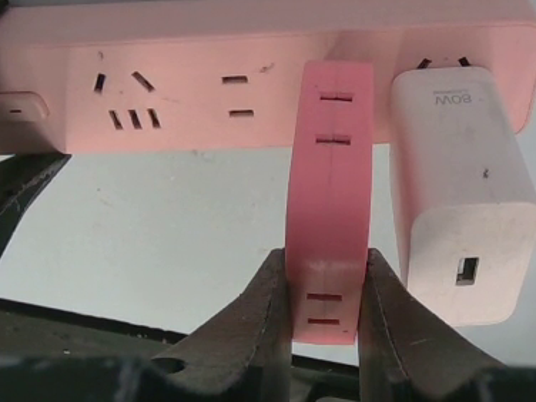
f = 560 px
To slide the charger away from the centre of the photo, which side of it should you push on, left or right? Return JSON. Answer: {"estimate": "left"}
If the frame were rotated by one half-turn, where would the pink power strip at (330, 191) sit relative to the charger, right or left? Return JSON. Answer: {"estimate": "right"}
